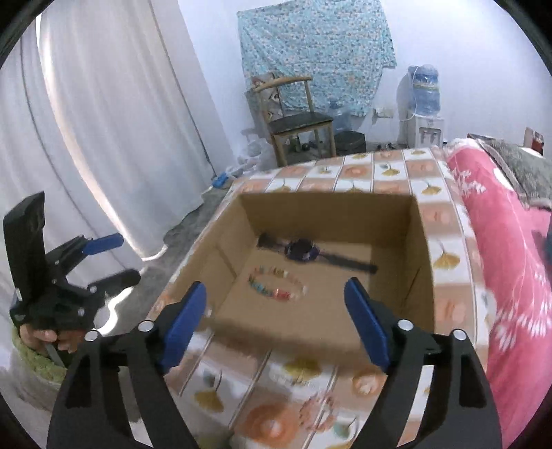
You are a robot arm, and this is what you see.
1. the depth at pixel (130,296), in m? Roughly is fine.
Close to 1.08m.
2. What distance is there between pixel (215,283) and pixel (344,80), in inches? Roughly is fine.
Somewhere around 71in.
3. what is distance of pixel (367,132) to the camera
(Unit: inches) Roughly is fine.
Pixel (367,132) sits about 63in away.
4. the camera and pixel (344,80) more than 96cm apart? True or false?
True
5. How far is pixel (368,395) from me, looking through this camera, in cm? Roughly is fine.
I'd say 18cm.
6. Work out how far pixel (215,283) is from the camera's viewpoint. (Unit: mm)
Depth: 324mm.
